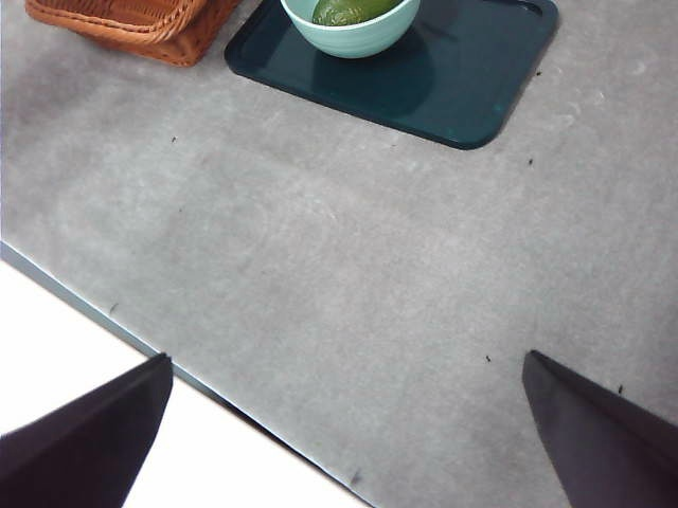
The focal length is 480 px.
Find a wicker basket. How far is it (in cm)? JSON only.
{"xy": [173, 32], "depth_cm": 40.1}
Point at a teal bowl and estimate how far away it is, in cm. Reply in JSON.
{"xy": [363, 39], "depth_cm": 37.9}
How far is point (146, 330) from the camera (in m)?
0.349
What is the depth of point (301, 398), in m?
0.308
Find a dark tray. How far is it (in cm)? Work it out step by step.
Location: (446, 84)
Edge pixels: (241, 74), (530, 74)
Apparent size = 530 - 241 = 289 px
True size ≈ 25.0 cm
Depth = focal length * true size / apparent size = 480 * 25.0 / 289 = 41.5 cm
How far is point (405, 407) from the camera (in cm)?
29.4
